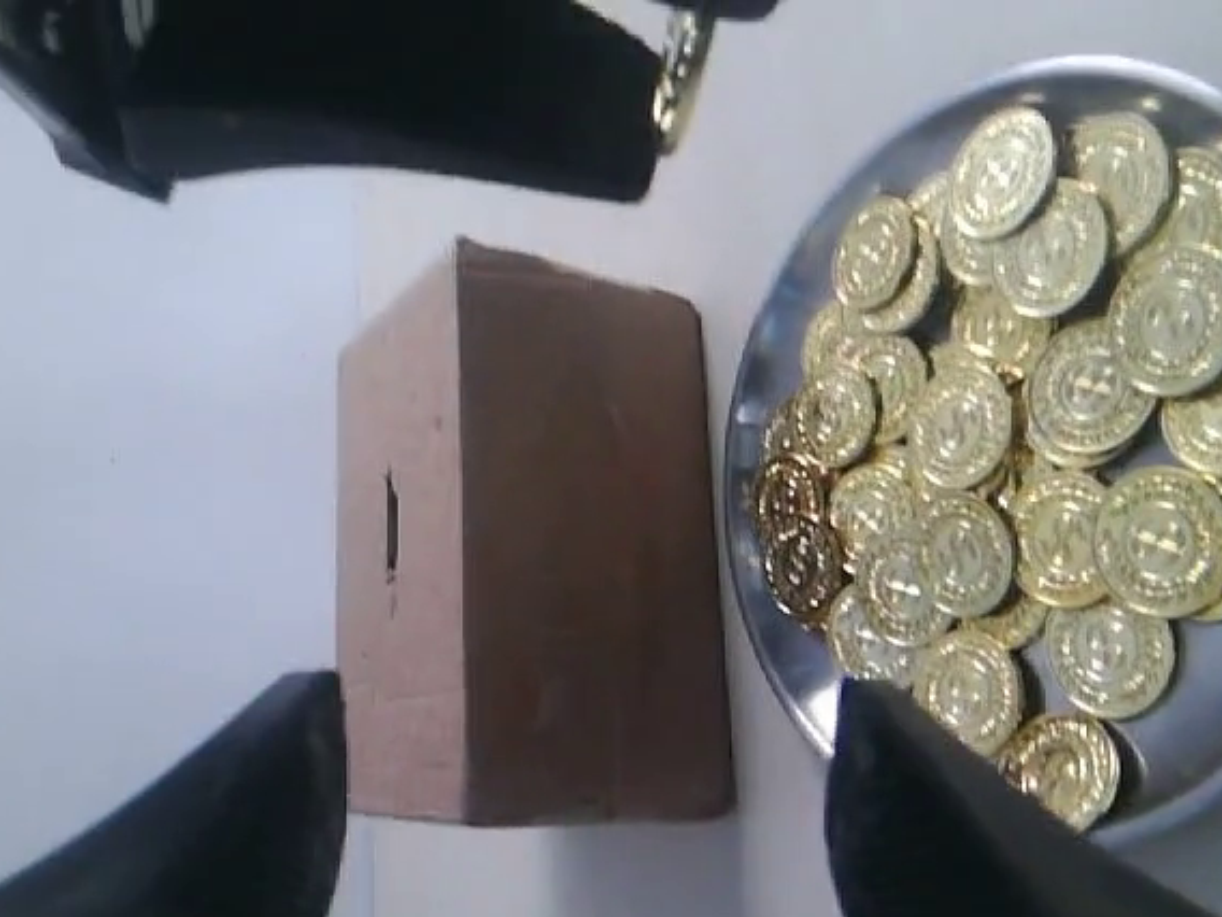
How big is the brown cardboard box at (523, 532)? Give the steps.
Actual size ≈ 19.6 cm
Edge pixels: (504, 252), (543, 823)
Apparent size = √((543 - 504)² + (823 - 252)²) = 572 px
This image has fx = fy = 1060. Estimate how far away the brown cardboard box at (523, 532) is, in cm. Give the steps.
Distance = focal length × actual size / apparent size = 1060 × 19.6 / 572 = 36.3 cm
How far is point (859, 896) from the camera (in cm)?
10.7
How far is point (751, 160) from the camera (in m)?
0.402
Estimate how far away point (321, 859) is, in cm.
11.0
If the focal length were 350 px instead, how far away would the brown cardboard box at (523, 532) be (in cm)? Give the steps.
Distance = focal length × actual size / apparent size = 350 × 19.6 / 572 = 12.0 cm
